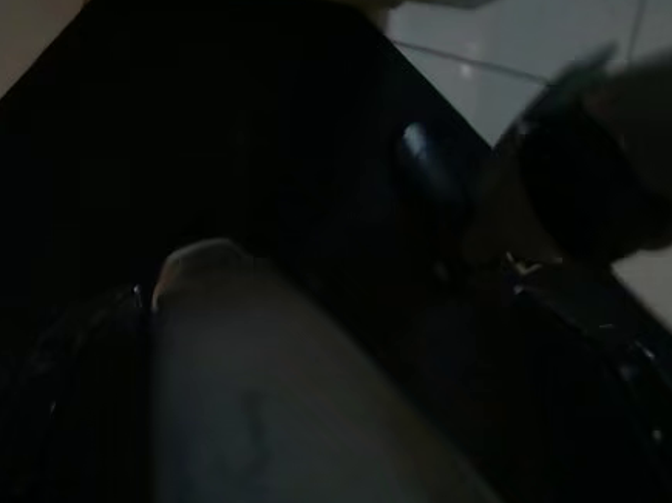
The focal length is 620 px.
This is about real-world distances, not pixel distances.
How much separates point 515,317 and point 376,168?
541mm

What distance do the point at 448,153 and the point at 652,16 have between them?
10.91 inches

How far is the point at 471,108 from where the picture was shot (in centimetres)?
65.8

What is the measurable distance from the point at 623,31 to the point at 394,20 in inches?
10.14

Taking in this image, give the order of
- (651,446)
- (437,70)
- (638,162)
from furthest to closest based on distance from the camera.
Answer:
(437,70) > (638,162) > (651,446)

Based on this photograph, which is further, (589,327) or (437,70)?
(437,70)

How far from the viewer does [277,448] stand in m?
0.11

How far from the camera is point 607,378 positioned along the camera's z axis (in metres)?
0.08

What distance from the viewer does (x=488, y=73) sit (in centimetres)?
65.7

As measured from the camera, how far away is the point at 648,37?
2.266 ft

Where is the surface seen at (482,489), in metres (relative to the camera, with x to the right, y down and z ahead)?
(0.025, 0.041, 0.110)

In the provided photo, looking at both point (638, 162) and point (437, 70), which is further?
point (437, 70)

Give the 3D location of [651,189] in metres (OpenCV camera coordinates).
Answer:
(0.138, -0.028, 0.282)

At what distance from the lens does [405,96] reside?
63.7 centimetres

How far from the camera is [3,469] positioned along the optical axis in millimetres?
64

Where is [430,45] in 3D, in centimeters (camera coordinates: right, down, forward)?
(9.6, -21.1, 63.6)

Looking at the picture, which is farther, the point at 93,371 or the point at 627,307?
the point at 627,307

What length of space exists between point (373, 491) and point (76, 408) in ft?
0.17

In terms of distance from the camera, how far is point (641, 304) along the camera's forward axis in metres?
0.73

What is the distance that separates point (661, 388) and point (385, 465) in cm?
4.6

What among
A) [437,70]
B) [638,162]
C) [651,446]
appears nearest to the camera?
[651,446]

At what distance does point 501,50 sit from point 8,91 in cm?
49.3

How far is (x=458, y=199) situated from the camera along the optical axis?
618 mm
